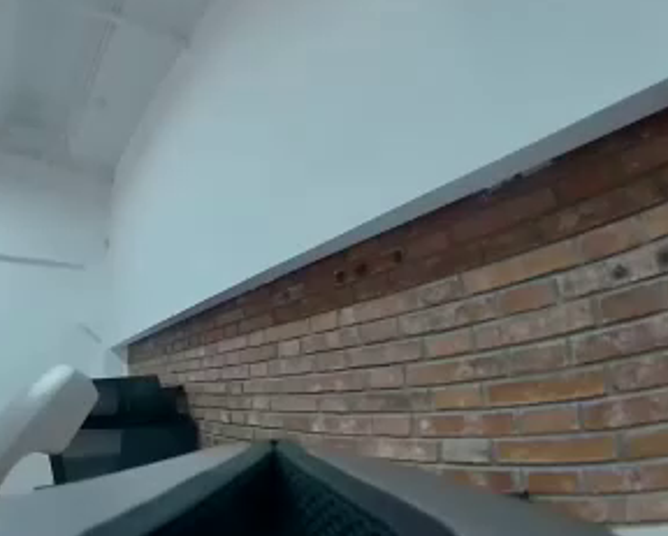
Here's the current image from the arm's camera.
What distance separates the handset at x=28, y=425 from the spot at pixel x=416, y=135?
0.767 m

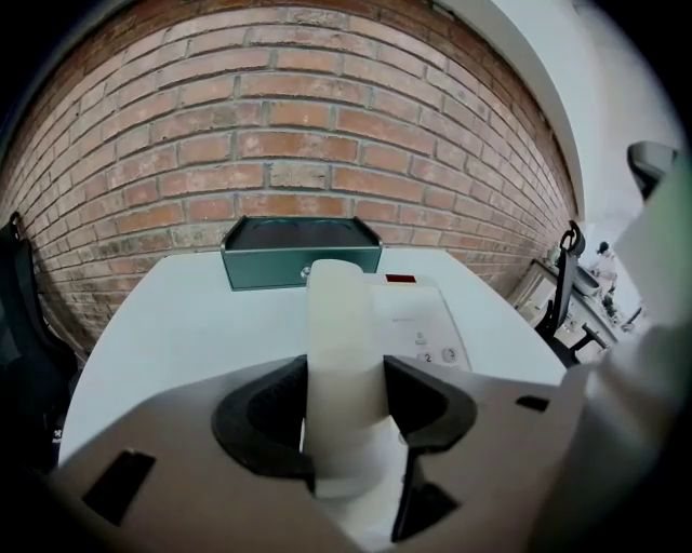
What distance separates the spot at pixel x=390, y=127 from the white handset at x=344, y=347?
0.401 m

